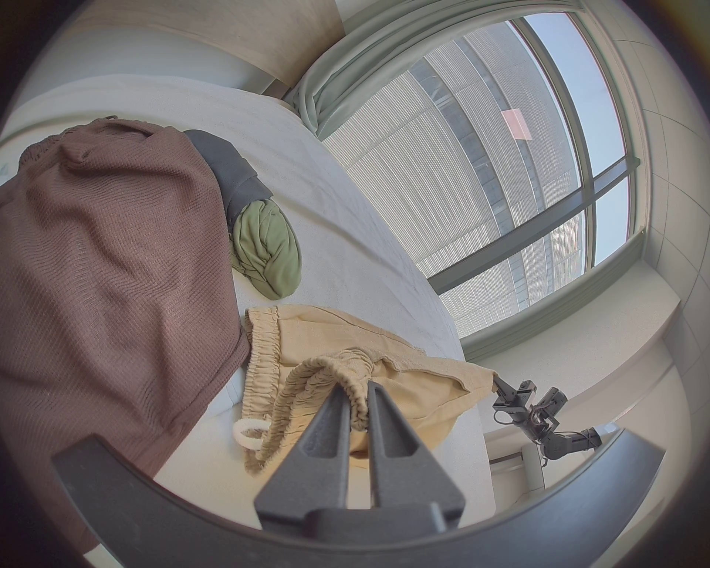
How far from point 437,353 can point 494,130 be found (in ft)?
4.22

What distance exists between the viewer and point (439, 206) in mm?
1154

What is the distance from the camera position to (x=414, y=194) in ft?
3.71

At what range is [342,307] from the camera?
331 millimetres

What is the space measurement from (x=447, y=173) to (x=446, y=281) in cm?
78.6

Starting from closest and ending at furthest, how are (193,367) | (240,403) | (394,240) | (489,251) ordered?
(193,367), (240,403), (394,240), (489,251)

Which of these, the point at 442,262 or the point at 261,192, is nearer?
the point at 261,192

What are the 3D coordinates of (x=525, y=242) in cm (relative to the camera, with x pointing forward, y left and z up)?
(105.3, -121.3, 30.0)

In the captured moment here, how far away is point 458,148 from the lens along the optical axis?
893 millimetres

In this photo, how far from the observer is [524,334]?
144.9cm

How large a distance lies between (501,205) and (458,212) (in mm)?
335

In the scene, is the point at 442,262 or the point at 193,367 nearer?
the point at 193,367

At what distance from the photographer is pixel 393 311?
19.77 inches

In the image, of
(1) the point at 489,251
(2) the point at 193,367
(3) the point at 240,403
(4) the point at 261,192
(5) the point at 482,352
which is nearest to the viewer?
(2) the point at 193,367

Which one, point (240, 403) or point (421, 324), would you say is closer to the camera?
point (240, 403)

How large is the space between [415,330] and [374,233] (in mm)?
387

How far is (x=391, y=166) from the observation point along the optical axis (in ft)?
3.38

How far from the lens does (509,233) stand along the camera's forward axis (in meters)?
1.16

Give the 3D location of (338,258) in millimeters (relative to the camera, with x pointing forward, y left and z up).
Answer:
(401, 34, 55)

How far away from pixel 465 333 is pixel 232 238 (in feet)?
6.82

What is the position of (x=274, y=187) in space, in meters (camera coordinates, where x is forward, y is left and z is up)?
(0.313, 0.147, 0.179)

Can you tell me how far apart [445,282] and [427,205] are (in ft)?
1.99

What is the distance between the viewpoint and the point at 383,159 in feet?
3.31
